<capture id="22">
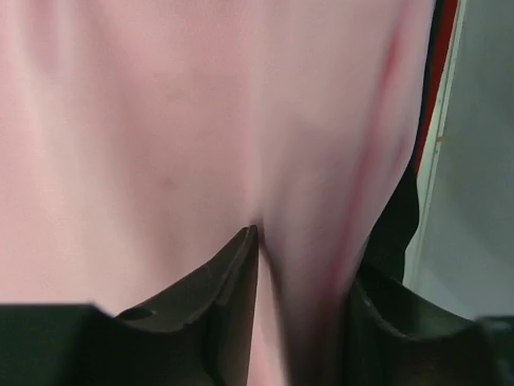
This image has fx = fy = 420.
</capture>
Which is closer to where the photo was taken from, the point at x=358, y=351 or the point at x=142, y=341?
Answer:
The point at x=142, y=341
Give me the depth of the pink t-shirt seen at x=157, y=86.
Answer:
6.0 in
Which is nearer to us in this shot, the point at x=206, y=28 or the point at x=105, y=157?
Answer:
The point at x=206, y=28
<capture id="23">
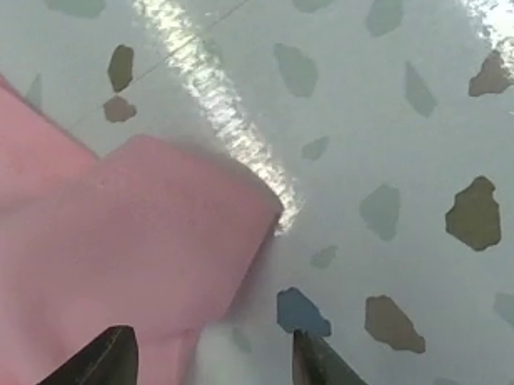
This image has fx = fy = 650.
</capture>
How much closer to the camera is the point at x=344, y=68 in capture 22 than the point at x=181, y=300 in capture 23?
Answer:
2.6 in
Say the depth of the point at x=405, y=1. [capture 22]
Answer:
4.5 in
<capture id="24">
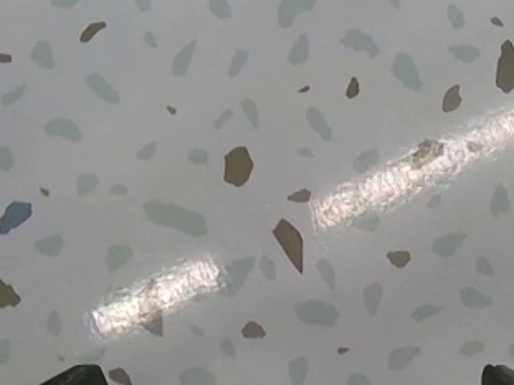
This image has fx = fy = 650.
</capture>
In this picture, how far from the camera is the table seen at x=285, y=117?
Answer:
12.5 in
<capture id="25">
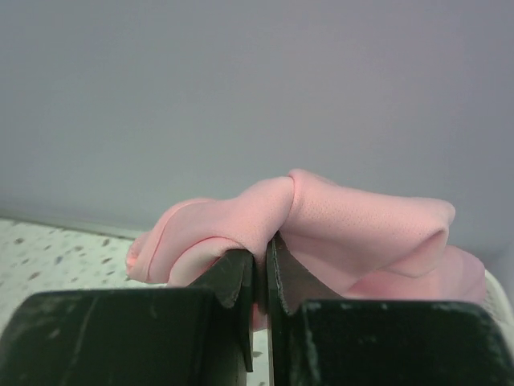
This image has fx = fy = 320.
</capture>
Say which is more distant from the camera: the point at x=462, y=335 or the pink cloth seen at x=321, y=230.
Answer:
The pink cloth seen at x=321, y=230
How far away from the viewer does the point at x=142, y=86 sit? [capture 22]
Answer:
6.1 in
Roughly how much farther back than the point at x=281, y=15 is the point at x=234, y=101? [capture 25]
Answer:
3.6 in
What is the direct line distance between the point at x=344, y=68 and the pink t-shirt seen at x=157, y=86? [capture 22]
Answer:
2.7 in
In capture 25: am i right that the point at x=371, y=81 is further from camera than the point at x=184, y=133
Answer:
Nope
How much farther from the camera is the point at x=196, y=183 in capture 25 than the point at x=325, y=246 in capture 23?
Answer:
15.0 in
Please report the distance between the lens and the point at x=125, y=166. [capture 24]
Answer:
12.7 in
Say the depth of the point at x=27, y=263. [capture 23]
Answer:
7.5 in
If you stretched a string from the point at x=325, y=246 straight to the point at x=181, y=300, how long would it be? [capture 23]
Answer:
1.8 in
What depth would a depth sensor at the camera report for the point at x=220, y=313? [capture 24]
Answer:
12.2 in
